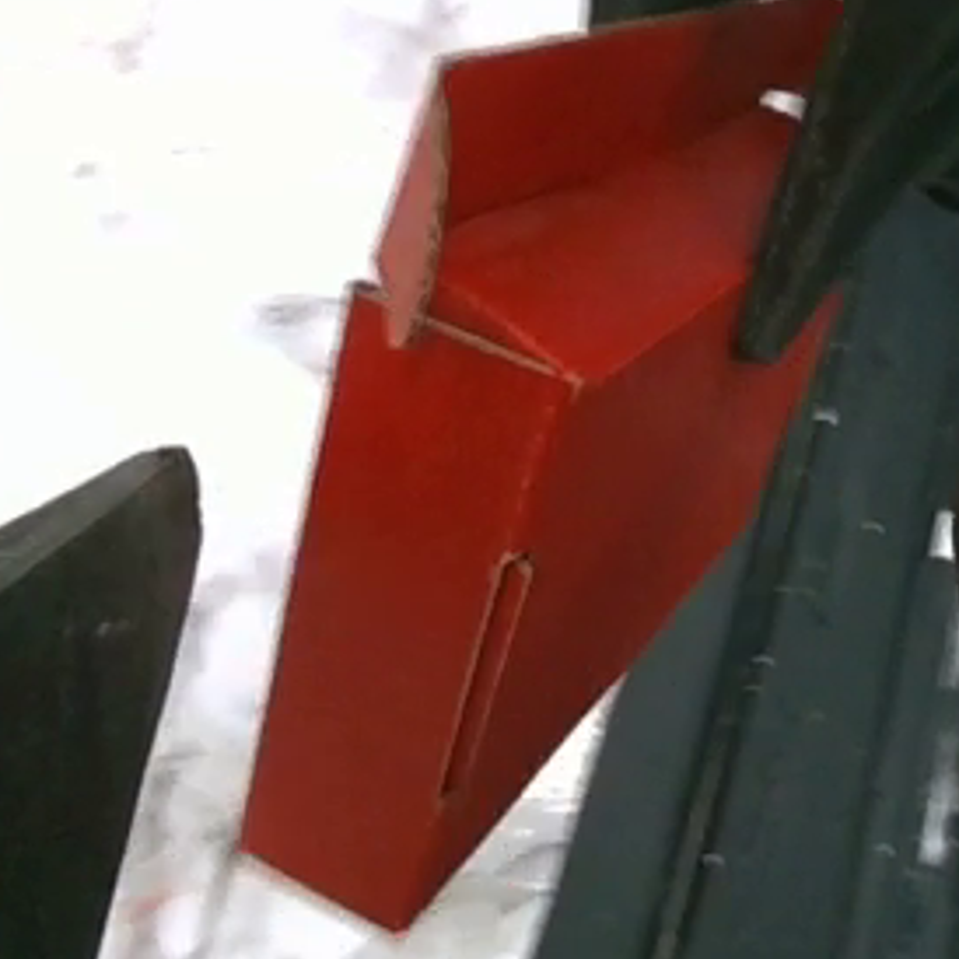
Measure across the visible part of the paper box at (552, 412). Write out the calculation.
True size: about 11.8 cm
Edges: (358, 915), (707, 11)
Size in pixels = sqrt((707 - 358)^2 + (915 - 11)^2) = 969 px
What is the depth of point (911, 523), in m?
0.426
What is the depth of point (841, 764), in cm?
38.7
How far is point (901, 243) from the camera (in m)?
0.469
